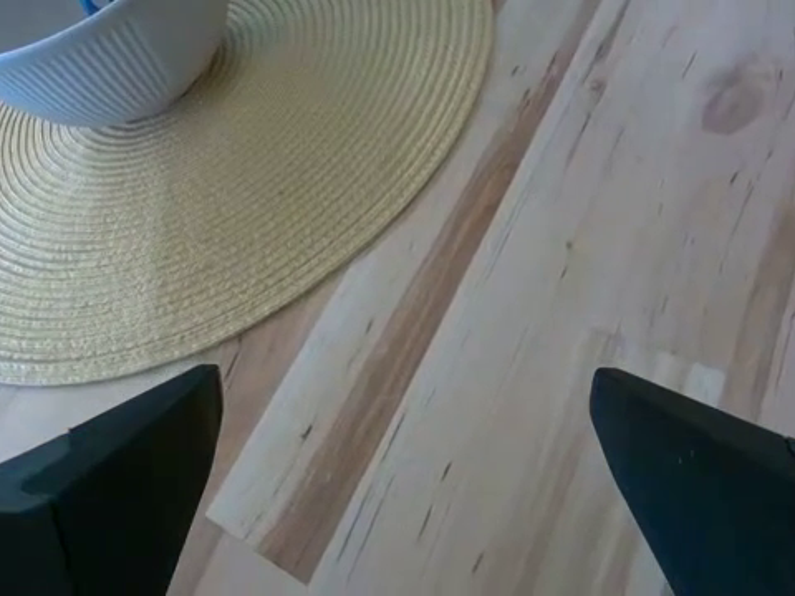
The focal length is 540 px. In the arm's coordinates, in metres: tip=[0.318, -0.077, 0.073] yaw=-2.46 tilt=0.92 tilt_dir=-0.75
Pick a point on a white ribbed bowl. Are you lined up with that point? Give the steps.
White ribbed bowl: pixel (90, 72)
Spot straight below the gripper: (445, 490)
Gap right in the image ≈ -0.140 m
Gap up in the image ≈ 0.170 m
Image right, in the arm's axes = (cos(yaw), sin(yaw)) = (cos(-2.46), sin(-2.46)) = (-0.777, -0.630)
Image up, in the arm's axes = (-sin(yaw), cos(yaw)) = (0.630, -0.777)
Move = gap right × image right + gap up × image up = -0.140 × (-0.777, -0.630) + 0.170 × (0.630, -0.777) = (0.216, -0.044) m
New position = tip + move = (0.318, -0.077) + (0.216, -0.044) = (0.534, -0.121) m
Length of the move = √(0.216² + (-0.044)²) = 0.220 m
Lined up (within 0.02 m)? 0.220 ≥ 0.02, so no
